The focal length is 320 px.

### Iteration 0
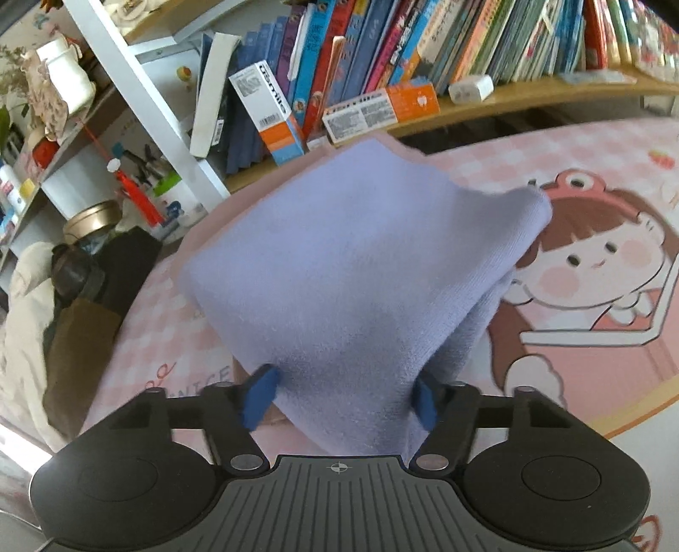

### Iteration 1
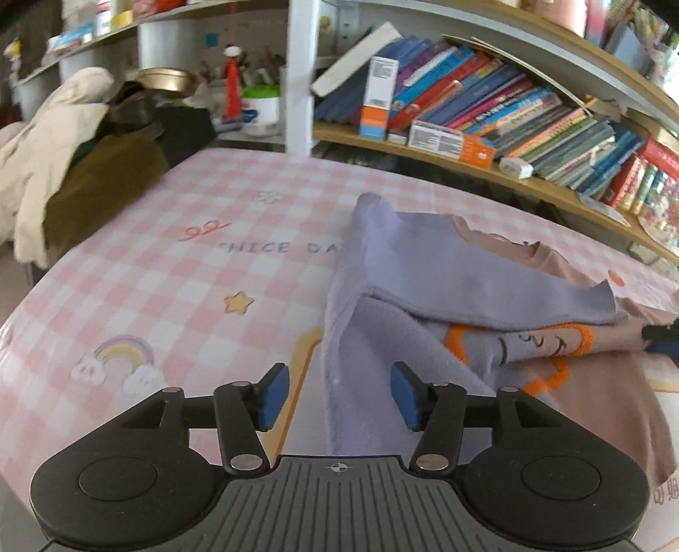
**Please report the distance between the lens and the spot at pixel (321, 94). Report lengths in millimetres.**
406 mm

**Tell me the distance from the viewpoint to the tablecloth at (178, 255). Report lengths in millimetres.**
299 mm

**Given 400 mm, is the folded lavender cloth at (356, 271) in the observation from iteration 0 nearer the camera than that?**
yes

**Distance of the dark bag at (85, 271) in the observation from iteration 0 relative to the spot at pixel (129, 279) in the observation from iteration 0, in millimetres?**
82 mm

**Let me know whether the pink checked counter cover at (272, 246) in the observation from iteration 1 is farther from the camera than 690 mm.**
no

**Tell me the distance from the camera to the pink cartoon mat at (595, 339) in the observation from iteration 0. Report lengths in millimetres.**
138 mm

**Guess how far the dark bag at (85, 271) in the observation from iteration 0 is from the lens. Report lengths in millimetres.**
388 mm

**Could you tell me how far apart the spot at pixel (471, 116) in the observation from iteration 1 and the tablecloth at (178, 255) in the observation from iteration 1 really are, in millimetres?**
498 mm

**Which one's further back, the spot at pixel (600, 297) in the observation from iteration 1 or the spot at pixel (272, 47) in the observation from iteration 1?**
the spot at pixel (272, 47) in the observation from iteration 1

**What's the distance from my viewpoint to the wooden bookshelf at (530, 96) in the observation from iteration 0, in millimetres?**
289 mm

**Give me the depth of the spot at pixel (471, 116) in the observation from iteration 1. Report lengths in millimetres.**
454 mm

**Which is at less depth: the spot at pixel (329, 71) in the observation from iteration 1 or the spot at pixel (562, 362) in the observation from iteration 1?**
the spot at pixel (562, 362) in the observation from iteration 1

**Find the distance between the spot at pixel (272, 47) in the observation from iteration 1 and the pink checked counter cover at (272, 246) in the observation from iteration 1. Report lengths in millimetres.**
617 mm

